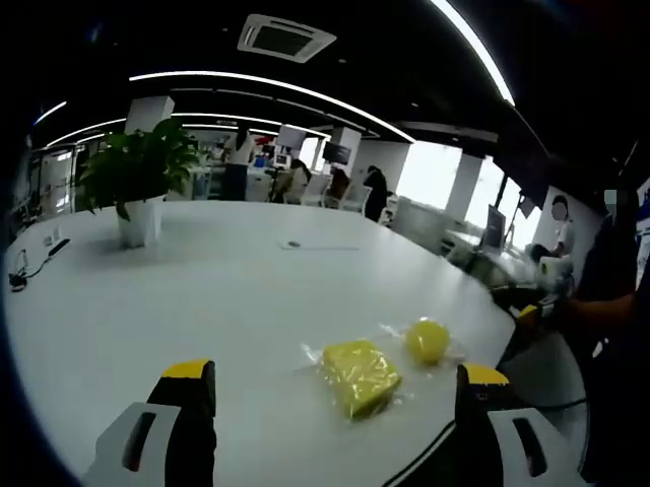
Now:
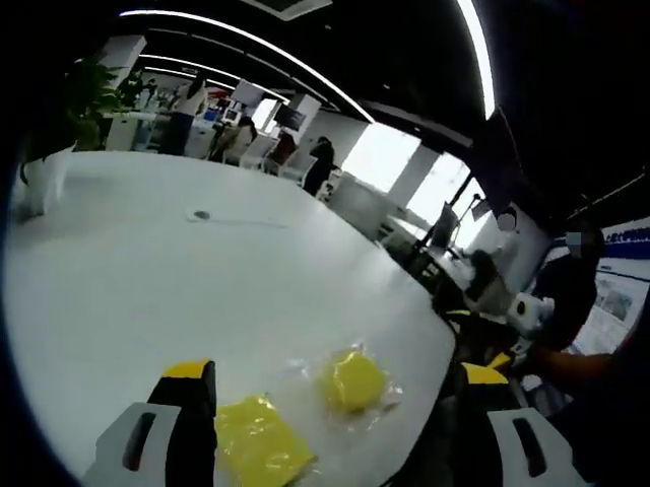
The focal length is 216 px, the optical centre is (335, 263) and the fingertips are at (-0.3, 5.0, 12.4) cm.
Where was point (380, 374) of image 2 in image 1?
[445, 332]
